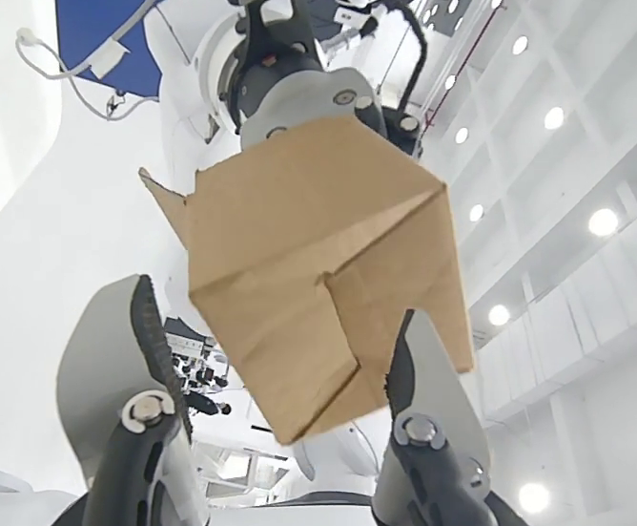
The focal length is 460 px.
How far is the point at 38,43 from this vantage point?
481 mm

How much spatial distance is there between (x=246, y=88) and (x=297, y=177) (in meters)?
0.12

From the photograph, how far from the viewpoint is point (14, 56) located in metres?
0.44

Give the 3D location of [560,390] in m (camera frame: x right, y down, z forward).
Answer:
(2.959, 1.552, 5.547)

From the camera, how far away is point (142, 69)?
1.08 metres

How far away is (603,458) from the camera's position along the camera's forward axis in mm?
4915

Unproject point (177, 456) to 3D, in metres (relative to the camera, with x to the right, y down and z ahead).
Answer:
(-0.029, 0.039, 0.087)

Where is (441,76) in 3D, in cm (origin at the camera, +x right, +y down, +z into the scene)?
(221.3, -332.7, 876.7)

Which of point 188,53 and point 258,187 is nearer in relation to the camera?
point 258,187

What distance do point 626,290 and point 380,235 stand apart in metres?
5.61

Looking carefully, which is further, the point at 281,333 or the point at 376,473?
the point at 376,473

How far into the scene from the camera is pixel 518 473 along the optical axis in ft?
18.18

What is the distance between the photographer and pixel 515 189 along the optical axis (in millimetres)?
6594

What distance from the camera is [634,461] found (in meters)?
4.58

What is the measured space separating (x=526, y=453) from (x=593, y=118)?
4117mm

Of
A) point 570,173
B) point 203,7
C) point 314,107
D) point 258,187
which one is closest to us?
point 258,187

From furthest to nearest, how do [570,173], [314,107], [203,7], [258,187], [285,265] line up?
[570,173]
[203,7]
[314,107]
[258,187]
[285,265]

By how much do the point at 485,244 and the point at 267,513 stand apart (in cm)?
707.5

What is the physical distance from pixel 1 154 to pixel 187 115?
0.837 feet

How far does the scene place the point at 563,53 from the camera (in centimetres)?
659.5

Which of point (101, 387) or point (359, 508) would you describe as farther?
point (359, 508)

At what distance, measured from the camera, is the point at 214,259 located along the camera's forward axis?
139mm

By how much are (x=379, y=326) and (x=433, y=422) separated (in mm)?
59
